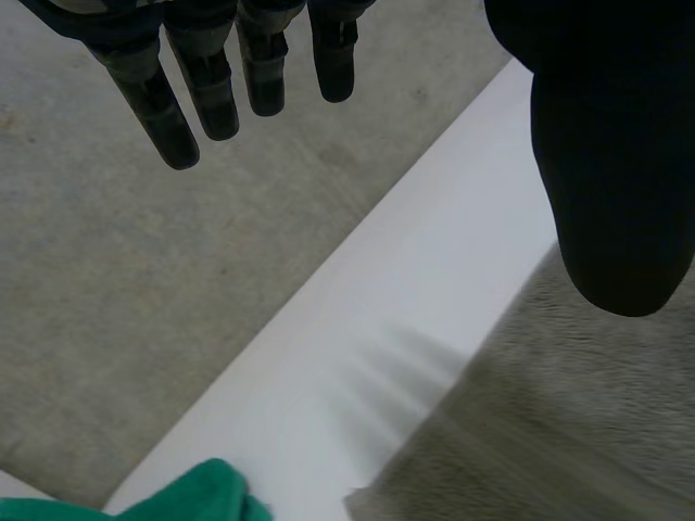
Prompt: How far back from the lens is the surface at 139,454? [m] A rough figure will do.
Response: about 0.59 meters

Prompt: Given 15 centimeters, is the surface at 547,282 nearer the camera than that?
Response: no

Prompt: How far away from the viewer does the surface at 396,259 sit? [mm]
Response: about 476 millimeters

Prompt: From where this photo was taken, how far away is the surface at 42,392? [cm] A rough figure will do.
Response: about 54 centimeters

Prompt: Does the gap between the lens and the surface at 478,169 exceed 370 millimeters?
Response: yes

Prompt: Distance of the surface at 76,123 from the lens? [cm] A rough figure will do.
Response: about 52 centimeters

